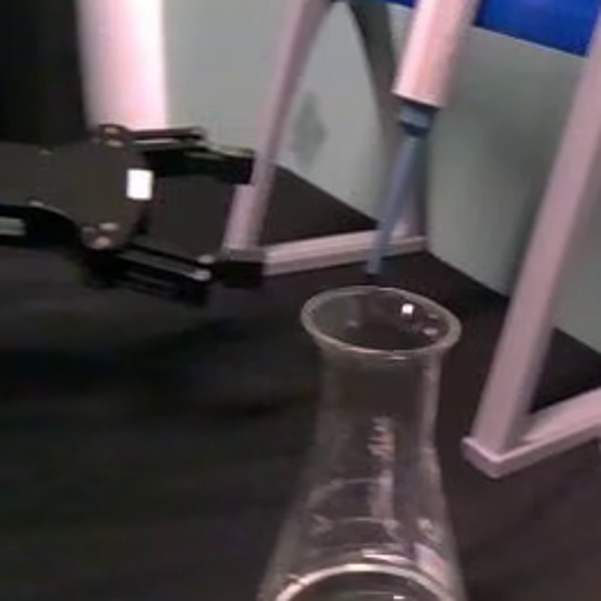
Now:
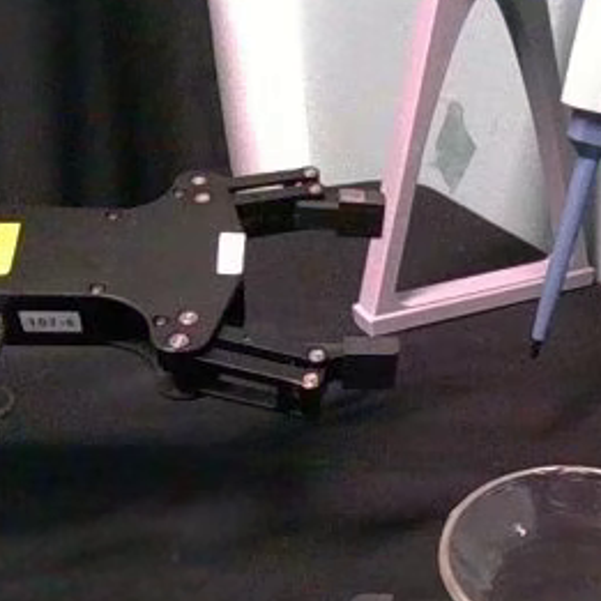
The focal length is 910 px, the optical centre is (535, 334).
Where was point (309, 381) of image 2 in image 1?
[200, 275]
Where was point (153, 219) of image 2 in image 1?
[77, 156]
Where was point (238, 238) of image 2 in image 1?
[145, 173]
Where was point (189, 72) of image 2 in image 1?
[55, 51]
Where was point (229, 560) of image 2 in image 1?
[122, 430]
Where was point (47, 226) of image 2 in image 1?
out of view
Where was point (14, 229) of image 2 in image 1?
out of view
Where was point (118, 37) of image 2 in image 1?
out of view
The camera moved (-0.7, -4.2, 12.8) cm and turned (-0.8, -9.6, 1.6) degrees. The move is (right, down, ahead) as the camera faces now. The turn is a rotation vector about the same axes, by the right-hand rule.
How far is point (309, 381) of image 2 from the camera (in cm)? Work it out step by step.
In image 1: (200, 275)
Lens distortion: small
Corrected for the turn = (200, 275) rotated by (0.8, 9.6, -1.6) degrees = (363, 272)
Shift in y = 272 − 381 = -109 px
Pixels from centre = 272 − 334 = -62 px
Depth = (focal length × move down − pixels from centre × move ahead) / shift = (910 × (-4.2) − (-62) × 12.8) / (-109) = (-3822 − (-793.6)) / (-109) = -3028.4 / (-109) = 27.8 cm
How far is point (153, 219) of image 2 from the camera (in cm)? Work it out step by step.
In image 1: (77, 156)
Lens distortion: small
Corrected for the turn = (77, 156) rotated by (0.8, 9.6, -1.6) degrees = (249, 165)
Shift in x = 249 − 153 = 96 px
Pixels from centre = 249 − 535 = -286 px
Depth = (focal length × move right − pixels from centre × move ahead) / shift = (910 × (-0.7) − (-286) × 12.8) / 96 = (-637 − (-3660.8)) / 96 = 3023.8 / 96 = 31.5 cm
